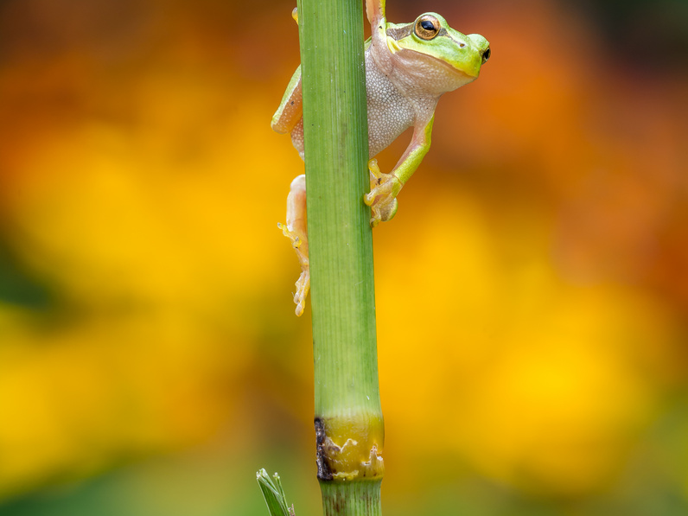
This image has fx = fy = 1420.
Input: Looking at this picture, how long is the frog @ [389, 95]?
Output: 4.1 centimeters
Input: Confirm or deny: the frog @ [389, 95] is wider than 4.1 centimeters.
Output: no
